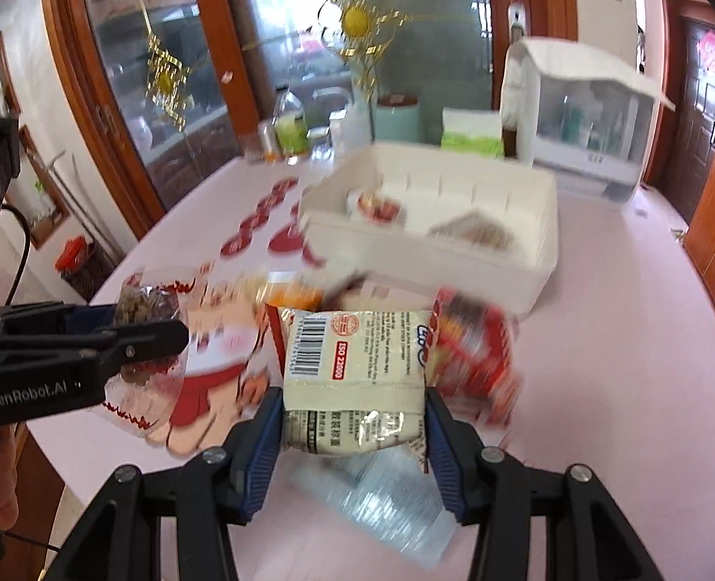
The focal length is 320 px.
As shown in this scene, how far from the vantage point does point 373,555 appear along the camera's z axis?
0.585 ft

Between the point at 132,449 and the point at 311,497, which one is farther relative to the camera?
the point at 132,449

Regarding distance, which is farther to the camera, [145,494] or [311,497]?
[311,497]

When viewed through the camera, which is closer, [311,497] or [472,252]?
[311,497]

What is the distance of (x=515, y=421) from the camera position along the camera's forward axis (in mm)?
240

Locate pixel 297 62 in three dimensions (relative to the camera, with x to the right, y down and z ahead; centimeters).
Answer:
(-13.8, -54.2, 59.3)

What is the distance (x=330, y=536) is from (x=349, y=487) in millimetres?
50

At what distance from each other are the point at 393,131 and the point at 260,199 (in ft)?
0.97

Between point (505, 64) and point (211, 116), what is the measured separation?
0.80 meters

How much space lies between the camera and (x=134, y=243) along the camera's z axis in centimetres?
124.0

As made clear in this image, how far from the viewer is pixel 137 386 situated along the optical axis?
0.390 ft

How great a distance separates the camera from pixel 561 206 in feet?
1.51

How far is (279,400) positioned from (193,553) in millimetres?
67

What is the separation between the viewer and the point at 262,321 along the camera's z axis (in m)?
0.36

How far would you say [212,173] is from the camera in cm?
93.6

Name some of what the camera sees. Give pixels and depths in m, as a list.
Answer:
- white barcode packet [351, 369]: 0.106 m
- pale blue bag [392, 508]: 0.185 m

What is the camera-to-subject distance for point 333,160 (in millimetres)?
663

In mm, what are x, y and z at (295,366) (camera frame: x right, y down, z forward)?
(-22, 27, 109)
